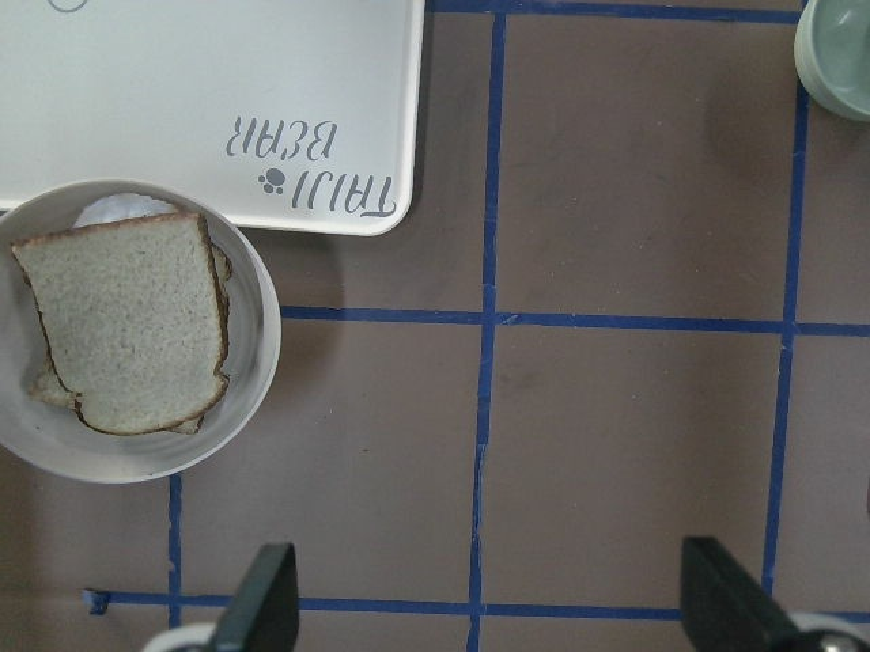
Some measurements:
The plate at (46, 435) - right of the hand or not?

No

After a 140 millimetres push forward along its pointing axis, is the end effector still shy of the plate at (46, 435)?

Yes

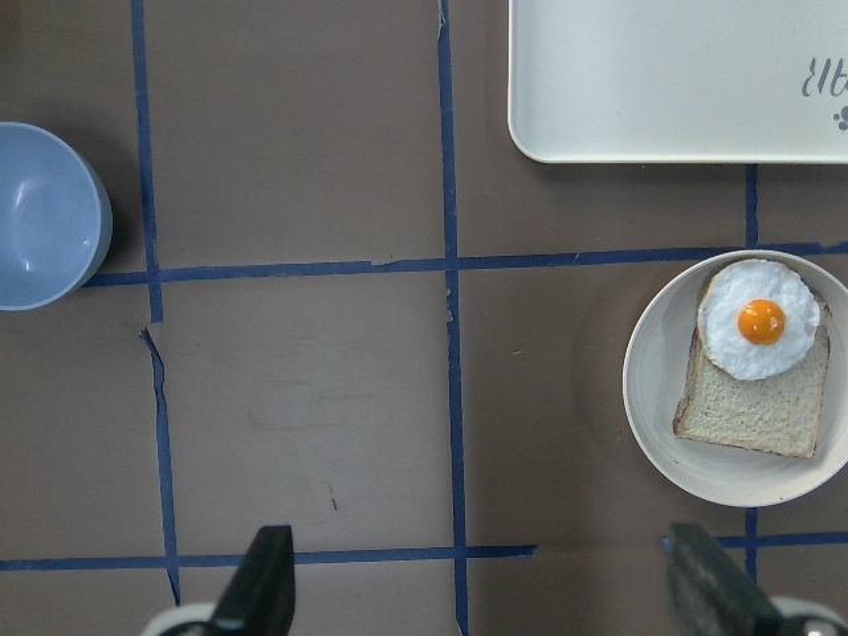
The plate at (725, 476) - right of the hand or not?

Yes

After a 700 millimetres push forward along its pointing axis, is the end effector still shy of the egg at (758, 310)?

No

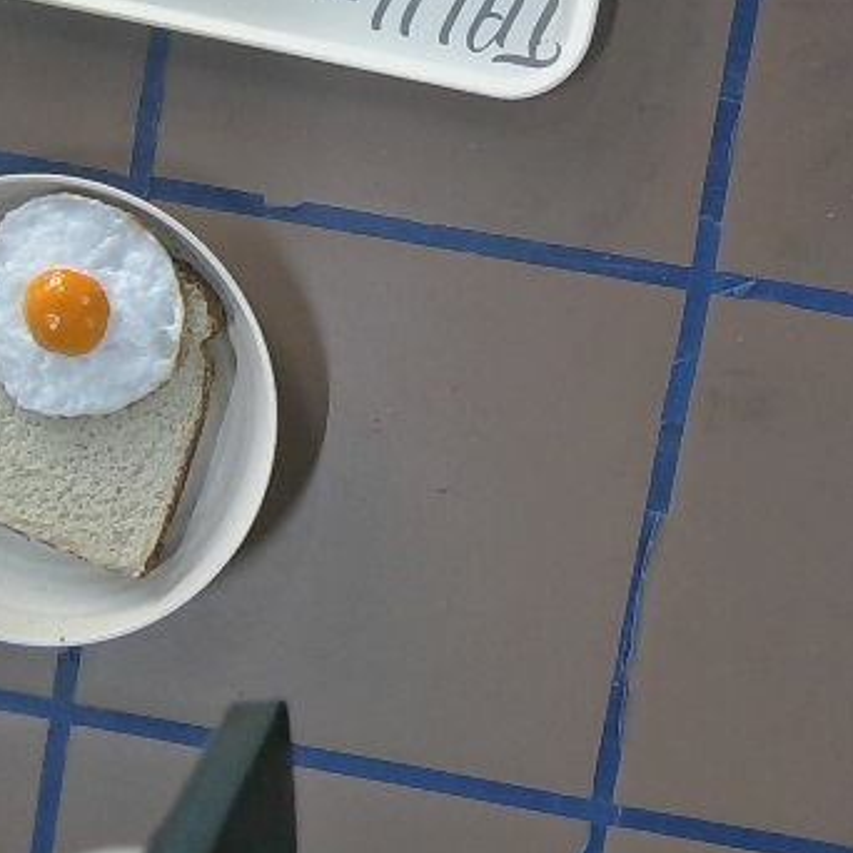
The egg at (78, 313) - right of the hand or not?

No

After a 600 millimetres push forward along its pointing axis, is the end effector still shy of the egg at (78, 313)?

No

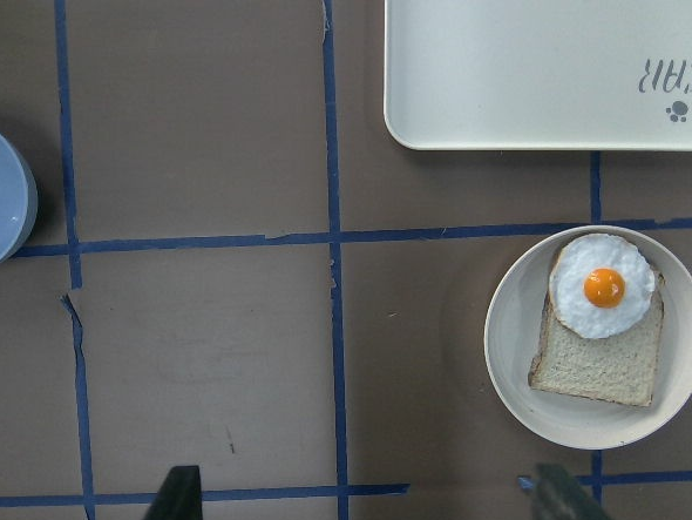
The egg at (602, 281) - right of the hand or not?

Yes

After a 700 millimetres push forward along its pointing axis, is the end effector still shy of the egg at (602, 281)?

No

